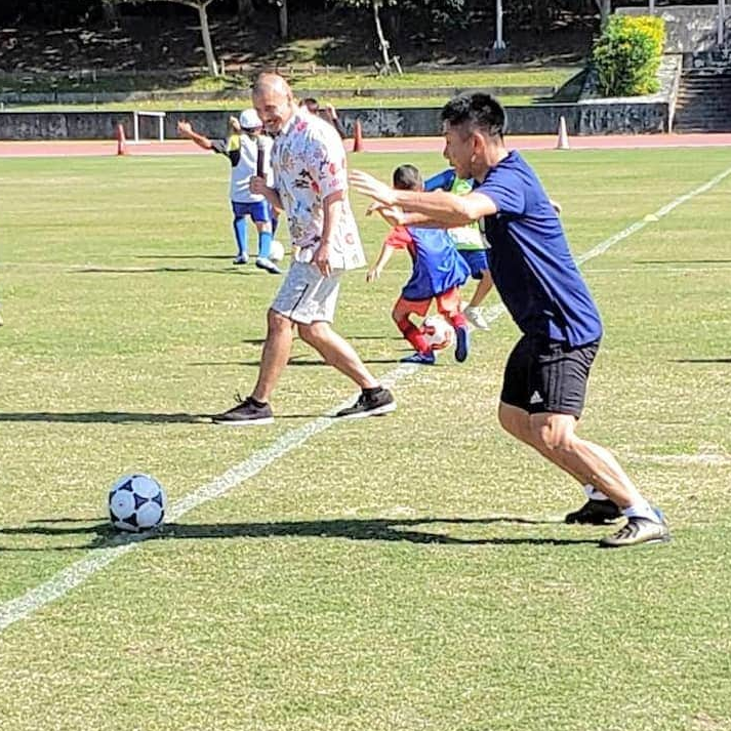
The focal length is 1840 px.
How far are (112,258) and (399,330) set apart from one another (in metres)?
7.04

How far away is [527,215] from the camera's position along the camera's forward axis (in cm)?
740

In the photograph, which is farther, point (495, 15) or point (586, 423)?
point (495, 15)

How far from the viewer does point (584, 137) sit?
50.1 metres

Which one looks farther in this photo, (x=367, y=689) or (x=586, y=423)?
(x=586, y=423)

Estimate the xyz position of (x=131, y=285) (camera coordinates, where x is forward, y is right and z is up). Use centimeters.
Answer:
(1796, -228, 78)

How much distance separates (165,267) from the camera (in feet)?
64.6

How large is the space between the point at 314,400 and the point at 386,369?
1283mm

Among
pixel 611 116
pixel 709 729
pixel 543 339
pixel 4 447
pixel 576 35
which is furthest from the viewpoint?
pixel 576 35

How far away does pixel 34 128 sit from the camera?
54800mm

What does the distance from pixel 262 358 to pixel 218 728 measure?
557 centimetres

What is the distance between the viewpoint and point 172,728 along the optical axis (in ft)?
18.0

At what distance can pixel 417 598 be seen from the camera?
22.7ft

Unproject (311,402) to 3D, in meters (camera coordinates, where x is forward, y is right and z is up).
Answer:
(11.47, -0.34, -0.23)

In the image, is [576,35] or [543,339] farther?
[576,35]

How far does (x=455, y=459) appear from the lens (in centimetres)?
954

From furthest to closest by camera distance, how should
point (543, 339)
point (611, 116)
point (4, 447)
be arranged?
point (611, 116), point (4, 447), point (543, 339)

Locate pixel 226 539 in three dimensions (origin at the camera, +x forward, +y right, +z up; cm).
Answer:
(785, -60, -75)

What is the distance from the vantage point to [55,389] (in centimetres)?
1196

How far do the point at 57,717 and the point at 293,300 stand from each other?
5.33 m

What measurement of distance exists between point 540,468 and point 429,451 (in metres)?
0.74

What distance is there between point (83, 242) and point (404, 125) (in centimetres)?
3035

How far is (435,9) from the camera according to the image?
7897 cm
